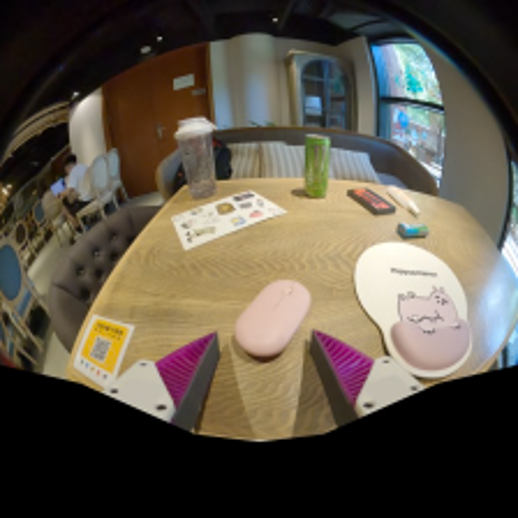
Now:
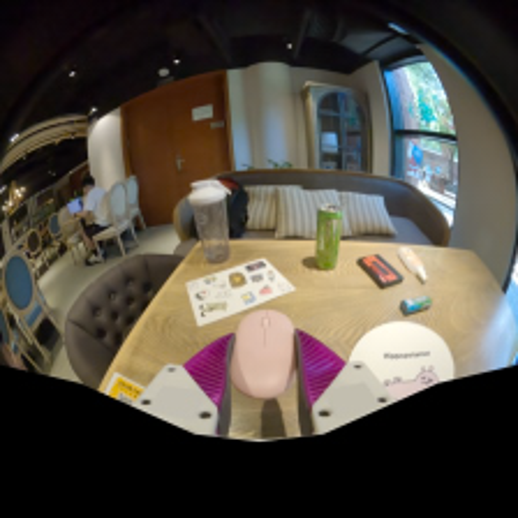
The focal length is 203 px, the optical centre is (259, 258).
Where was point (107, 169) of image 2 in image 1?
[88, 147]
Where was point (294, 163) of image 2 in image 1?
[277, 123]
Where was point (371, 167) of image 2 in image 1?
[355, 129]
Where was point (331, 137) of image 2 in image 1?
[315, 100]
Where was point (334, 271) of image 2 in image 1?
[325, 200]
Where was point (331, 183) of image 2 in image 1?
hidden
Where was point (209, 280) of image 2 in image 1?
[195, 212]
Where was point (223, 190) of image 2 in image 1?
[209, 125]
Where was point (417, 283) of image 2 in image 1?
[410, 216]
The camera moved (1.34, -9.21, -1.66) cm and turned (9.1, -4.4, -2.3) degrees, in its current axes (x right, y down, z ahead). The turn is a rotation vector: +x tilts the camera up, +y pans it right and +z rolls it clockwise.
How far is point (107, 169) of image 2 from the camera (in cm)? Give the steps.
In image 1: (88, 147)
Lens distortion: too large to triangulate
Depth: about 254.9 cm
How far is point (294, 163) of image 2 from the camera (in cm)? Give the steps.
In image 1: (277, 123)
Lens distortion: too large to triangulate
Depth: about 265.1 cm
